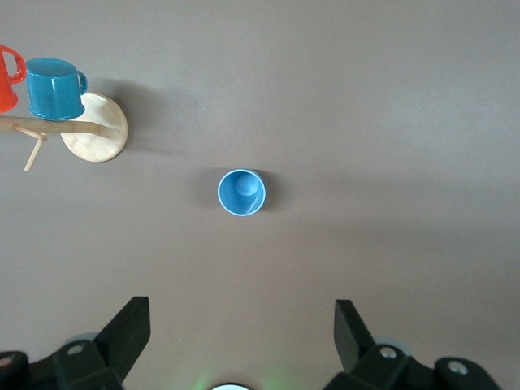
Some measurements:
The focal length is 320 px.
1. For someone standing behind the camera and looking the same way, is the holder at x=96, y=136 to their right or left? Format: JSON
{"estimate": "left"}
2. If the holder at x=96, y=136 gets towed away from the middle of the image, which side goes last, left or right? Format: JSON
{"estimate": "right"}
